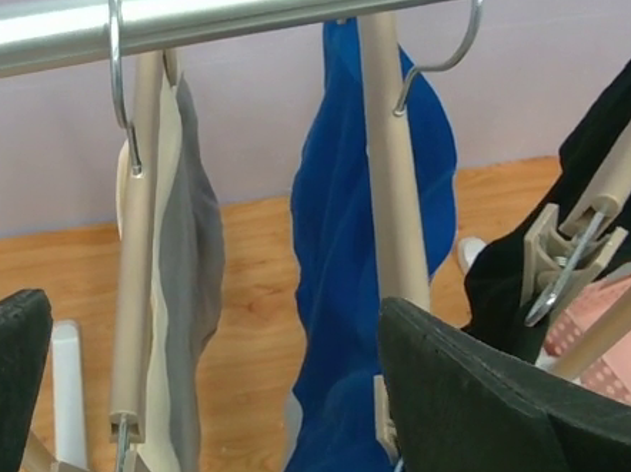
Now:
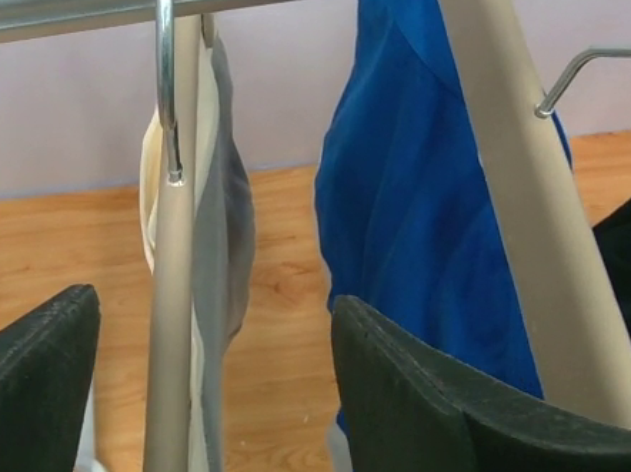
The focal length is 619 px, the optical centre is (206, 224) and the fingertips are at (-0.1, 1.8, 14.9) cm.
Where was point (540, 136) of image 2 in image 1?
[393, 130]
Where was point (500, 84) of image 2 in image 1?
[379, 95]
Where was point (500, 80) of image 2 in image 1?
[379, 91]
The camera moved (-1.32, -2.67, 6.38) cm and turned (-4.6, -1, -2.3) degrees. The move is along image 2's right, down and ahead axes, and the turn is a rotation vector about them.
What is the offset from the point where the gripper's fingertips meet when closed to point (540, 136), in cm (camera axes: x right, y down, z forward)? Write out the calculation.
In image 1: (393, 130)
Lens distortion: small
Corrected for the turn = (393, 130) rotated by (4.6, 1, 2.3) degrees = (413, 86)
Shift in x = 413 − 540 = -127 px
Pixels from centre = 413 − 206 = 207 px
Depth = (focal length × move right − pixels from centre × move ahead) ÷ shift = (619 × (-1.32) − 207 × 6.38) ÷ (-127) = (-817.08 − 1320.66) ÷ (-127) = -2137.74 ÷ (-127) = 16.8 cm
Right of the camera = (x − centre x) × depth ÷ focal length = (540 − 206) × 16.8 ÷ 619 = 9.1 cm
Down from the camera = (y − centre y) × depth ÷ focal length = (136 − 224) × 16.8 ÷ 619 = -2.4 cm
Offset = (right, down, depth) − fingertips = (9.1, -2.4, 16.8) − (-0.1, 1.8, 14.9) = (9.2, -4.2, 1.9) cm
Would the fingertips close on that exact spot? no
